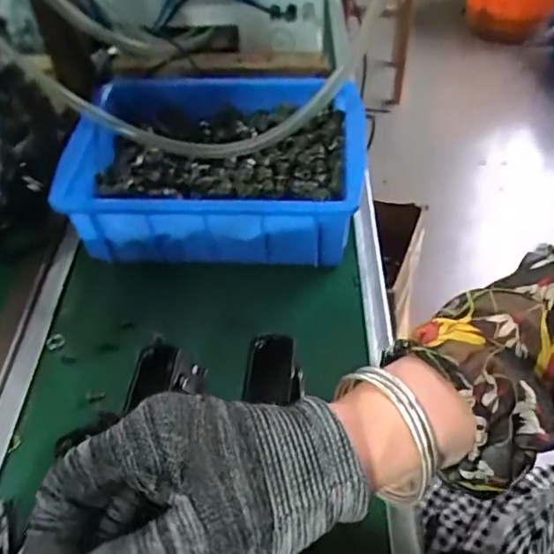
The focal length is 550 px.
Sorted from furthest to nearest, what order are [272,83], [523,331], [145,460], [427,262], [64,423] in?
[427,262], [272,83], [64,423], [523,331], [145,460]

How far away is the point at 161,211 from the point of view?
42.9 centimetres

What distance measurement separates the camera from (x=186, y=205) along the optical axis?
1.392 feet

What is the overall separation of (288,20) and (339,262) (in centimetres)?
32.0

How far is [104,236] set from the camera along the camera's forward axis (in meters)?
0.457

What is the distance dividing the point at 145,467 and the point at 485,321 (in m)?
0.184

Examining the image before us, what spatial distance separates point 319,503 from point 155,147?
0.388 m

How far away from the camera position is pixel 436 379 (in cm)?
25.3

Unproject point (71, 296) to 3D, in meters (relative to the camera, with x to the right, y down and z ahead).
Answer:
(-0.167, 0.016, 0.449)

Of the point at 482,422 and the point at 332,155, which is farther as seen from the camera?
the point at 332,155

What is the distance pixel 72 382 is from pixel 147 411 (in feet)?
0.740

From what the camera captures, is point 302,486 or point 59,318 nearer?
point 302,486

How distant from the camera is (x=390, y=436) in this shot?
230 millimetres

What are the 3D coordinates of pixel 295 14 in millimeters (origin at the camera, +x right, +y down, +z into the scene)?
(21, -290, 609)

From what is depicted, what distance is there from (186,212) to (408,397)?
24.8 centimetres

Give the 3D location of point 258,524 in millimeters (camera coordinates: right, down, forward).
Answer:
(-7, 88, 196)

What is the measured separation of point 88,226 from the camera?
44.7 centimetres

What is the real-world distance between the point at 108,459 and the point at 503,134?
152.4 cm

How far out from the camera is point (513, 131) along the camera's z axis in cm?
150.9

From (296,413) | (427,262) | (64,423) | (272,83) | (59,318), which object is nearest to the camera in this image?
(296,413)

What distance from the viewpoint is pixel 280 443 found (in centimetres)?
20.9

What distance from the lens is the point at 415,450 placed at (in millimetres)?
231

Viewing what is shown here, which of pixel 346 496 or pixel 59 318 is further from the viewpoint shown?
pixel 59 318
